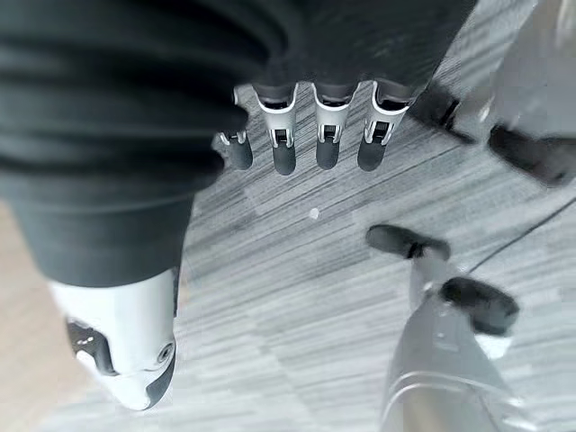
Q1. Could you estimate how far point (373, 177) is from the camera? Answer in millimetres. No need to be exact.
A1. 600 millimetres

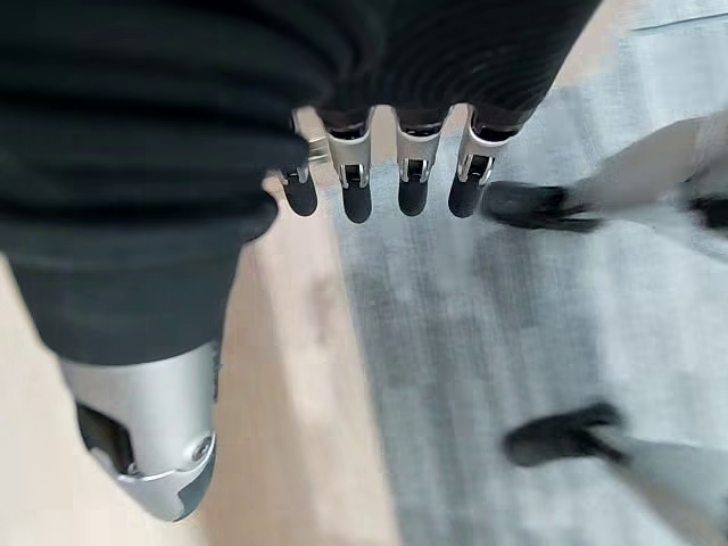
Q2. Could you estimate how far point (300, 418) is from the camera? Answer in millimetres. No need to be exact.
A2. 496 millimetres

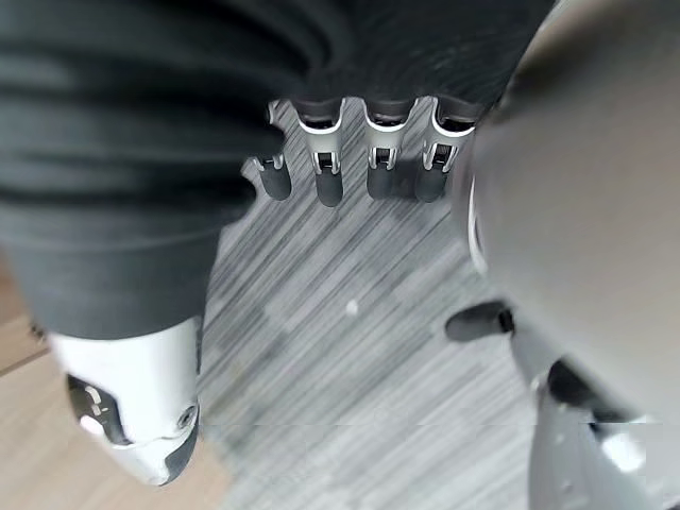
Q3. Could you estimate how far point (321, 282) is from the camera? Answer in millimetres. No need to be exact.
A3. 621 millimetres

